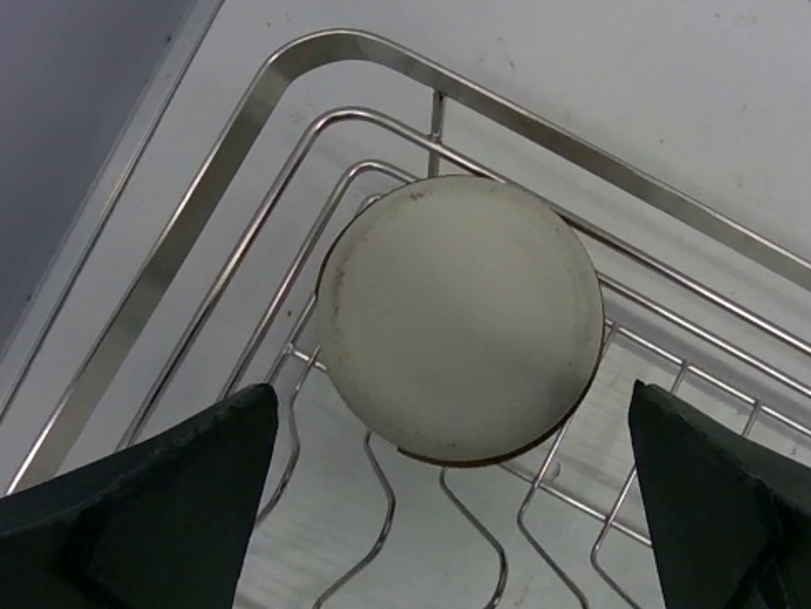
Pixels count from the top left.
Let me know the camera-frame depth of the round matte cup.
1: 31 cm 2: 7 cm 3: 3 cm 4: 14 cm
4
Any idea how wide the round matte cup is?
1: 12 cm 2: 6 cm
2
